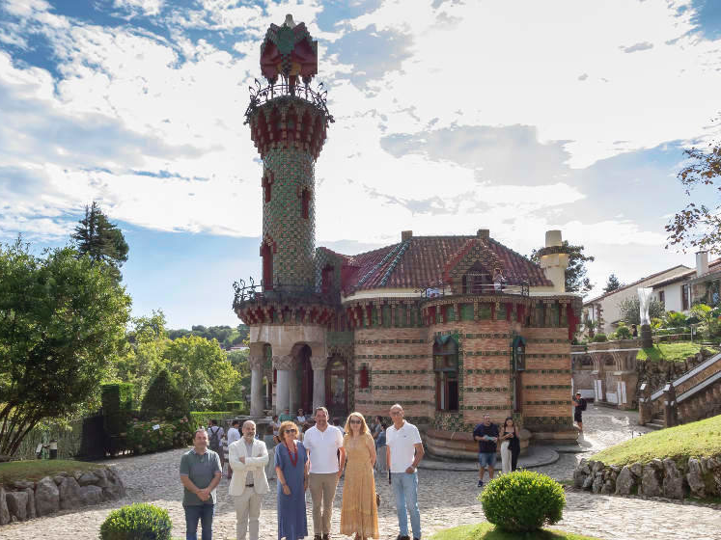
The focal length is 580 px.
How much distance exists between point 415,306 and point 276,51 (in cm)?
1337

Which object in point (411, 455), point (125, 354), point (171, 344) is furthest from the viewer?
point (171, 344)

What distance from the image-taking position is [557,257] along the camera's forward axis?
25.7 metres

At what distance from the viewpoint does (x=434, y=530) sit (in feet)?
36.3

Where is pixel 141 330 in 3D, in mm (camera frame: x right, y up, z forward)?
(-11255, -3098, 29257)

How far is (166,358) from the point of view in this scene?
48.2 m

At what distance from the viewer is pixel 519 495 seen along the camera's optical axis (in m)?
9.17

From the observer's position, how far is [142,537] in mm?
8287

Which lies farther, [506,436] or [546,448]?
[546,448]

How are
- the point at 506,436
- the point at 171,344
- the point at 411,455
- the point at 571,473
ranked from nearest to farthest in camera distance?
the point at 411,455 < the point at 506,436 < the point at 571,473 < the point at 171,344

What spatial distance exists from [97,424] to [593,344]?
108 feet

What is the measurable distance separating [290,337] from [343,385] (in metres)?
3.80

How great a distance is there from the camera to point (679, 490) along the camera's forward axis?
522 inches

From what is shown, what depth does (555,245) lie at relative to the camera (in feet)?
85.3

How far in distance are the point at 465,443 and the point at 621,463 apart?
7163 millimetres

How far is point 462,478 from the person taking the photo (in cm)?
1811

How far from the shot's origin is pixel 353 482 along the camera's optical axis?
912 cm

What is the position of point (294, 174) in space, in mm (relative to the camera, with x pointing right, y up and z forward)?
(-2935, 4275, 25761)

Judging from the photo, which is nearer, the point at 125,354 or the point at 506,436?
the point at 506,436

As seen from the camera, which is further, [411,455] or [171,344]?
[171,344]

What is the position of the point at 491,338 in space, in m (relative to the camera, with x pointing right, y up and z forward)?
(4.81, -2.54, 21.73)

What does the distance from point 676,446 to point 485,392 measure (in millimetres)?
7633

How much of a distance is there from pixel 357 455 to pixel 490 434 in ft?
24.2
